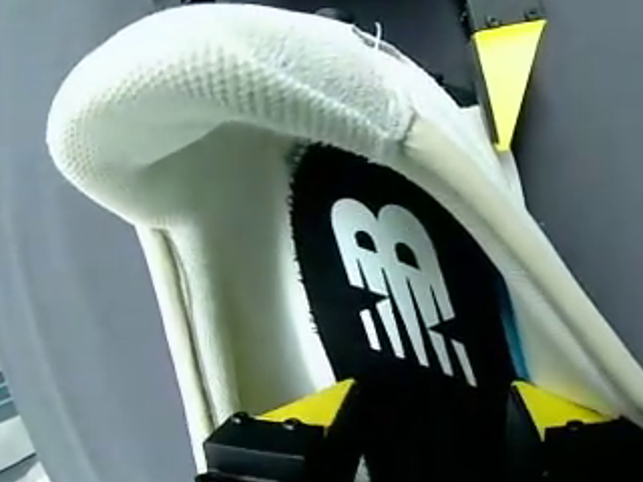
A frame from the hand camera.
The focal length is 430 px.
Who is nearer to the camera, point (531, 203) or point (489, 49)? Reply in plain English. -> Depth-wise, of point (531, 203) and point (489, 49), the nearer is point (489, 49).
How far apart, point to point, are the black insole at pixel (406, 318) and point (489, 49)? Reply in plain English. -> The 3D distance between the black insole at pixel (406, 318) and point (489, 49) comes to 7.7 cm.
Distance from point (402, 294) to point (153, 420)? Reply in plain English. -> Point (402, 294) lies at a distance from point (153, 420) of about 18.3 cm.
In terms of distance to the camera, which is greater: point (360, 13) or point (402, 294)? Reply in plain English. -> Of the pair point (360, 13) and point (402, 294), the one farther out is point (360, 13).
Depth of the black insole at pixel (406, 318) from the viewer? Reply in plain English. -> The camera sees the black insole at pixel (406, 318) at a depth of 11.4 cm.
Please estimate how far point (635, 376) lies from point (531, 203). Reply in plain English. -> The actual distance between point (635, 376) and point (531, 203) is close to 7.4 cm.
What is the depth value of point (547, 296)? Reply in plain English. -> The distance from the camera to point (547, 296) is 7.1 cm.
